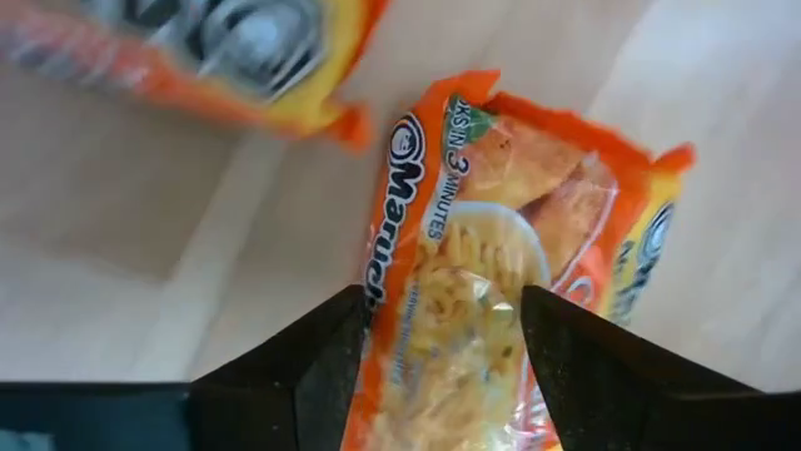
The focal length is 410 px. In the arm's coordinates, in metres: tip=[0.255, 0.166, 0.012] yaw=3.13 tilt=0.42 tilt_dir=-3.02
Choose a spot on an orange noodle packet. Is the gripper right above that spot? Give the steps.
Orange noodle packet: pixel (523, 201)
Where the gripper would land: (441, 300)
Error right in the image ≈ 0.025 m
Error up in the image ≈ 0.024 m
Image right, in the arm's axes = (cos(yaw), sin(yaw)) = (cos(3.13), sin(3.13)) = (-1.000, 0.012)
Image up, in the arm's axes = (-sin(yaw), cos(yaw)) = (-0.012, -1.000)
Move = error right × image right + error up × image up = 0.025 × (-1.000, 0.012) + 0.024 × (-0.012, -1.000) = (-0.025, -0.024) m
Goal = tip + move = (0.255, 0.166) + (-0.025, -0.024) = (0.230, 0.142) m
Distance to move = √((-0.025)² + (-0.024)²) = 0.035 m
Lined up (within 0.02 m)? 0.035 ≥ 0.02, so no
